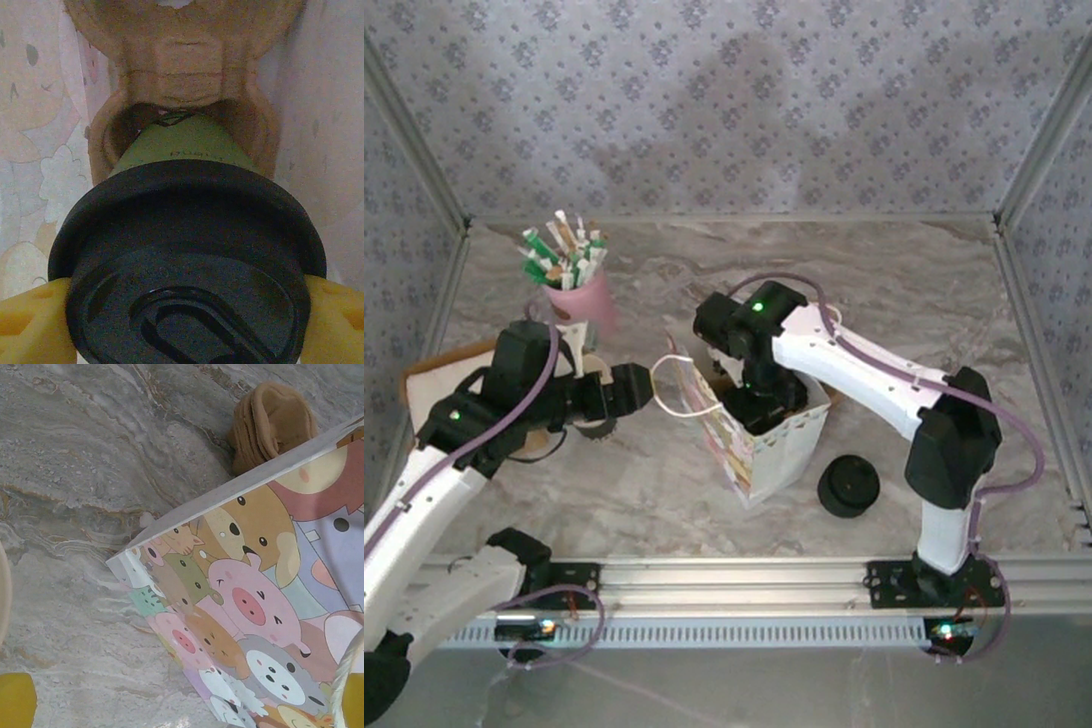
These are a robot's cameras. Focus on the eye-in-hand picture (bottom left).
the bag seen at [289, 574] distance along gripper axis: 3 inches.
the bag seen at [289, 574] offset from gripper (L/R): 2 inches to the right.
